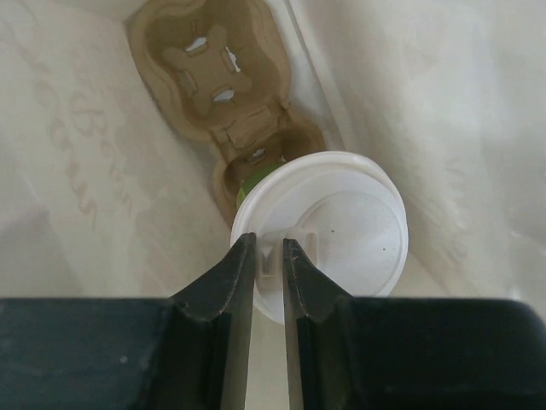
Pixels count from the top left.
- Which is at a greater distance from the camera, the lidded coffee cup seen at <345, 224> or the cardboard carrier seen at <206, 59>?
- the cardboard carrier
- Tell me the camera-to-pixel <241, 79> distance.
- 27.1 centimetres
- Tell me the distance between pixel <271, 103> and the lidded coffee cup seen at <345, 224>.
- 13.6 centimetres
